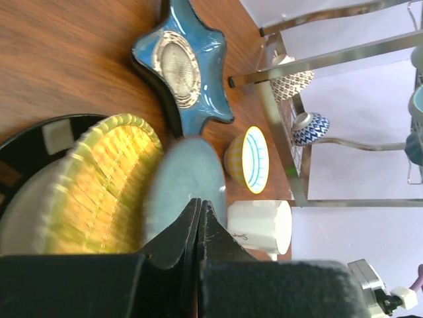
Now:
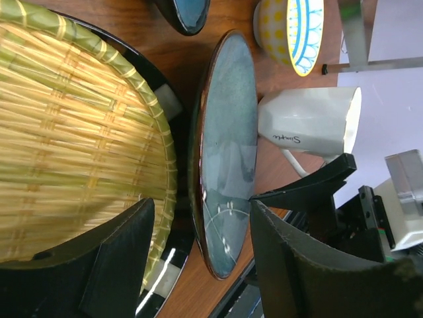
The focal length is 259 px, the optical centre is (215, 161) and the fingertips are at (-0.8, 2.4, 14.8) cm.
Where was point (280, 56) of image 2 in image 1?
[239, 177]
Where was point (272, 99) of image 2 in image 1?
[231, 206]
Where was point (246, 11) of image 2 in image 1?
[220, 150]
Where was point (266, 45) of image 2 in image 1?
[231, 171]
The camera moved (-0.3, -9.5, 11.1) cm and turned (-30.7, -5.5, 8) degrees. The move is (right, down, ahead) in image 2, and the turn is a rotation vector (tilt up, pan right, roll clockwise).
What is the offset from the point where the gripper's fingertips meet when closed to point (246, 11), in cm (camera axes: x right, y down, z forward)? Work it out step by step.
Same point in image 1: (220, 150)
Lens distortion: small, but there's too little parallax to triangulate reliably
Depth by eye: about 28.0 cm
Right of the camera = (x - centre x) * depth / focal length = (246 - 215) * 28.0 / 259 = 3.4 cm
Down from the camera = (y - centre y) * depth / focal length = (11 - 161) * 28.0 / 259 = -16.2 cm
From the fingertips = (right, down, depth) - fingertips = (3.4, -16.2, 28.0) - (-0.8, 2.4, 14.8) = (4.2, -18.6, 13.2) cm
Between the fingers? no
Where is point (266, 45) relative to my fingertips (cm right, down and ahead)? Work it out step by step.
Same point in image 1: (231, 171)
Lens distortion: small
Corrected for the turn = (231, 171) rotated by (30.7, 5.5, -8) degrees = (251, 15)
Shift in y = 15 - 45 = -30 px
Pixels from centre = 15 - 161 = -146 px
Depth = (focal length * move down - pixels from centre * move ahead) / shift = (259 * (-9.5) - (-146) * 11.1) / (-30) = (-2460.5 - (-1620.6)) / (-30) = -839.9 / (-30) = 28.0 cm
Right of the camera = (x - centre x) * depth / focal length = (266 - 215) * 28.0 / 259 = 5.5 cm
Down from the camera = (y - centre y) * depth / focal length = (45 - 161) * 28.0 / 259 = -12.5 cm
From the fingertips = (right, down, depth) - fingertips = (5.5, -12.5, 28.0) - (-0.8, 2.4, 14.8) = (6.3, -14.9, 13.2) cm
Between the fingers? no
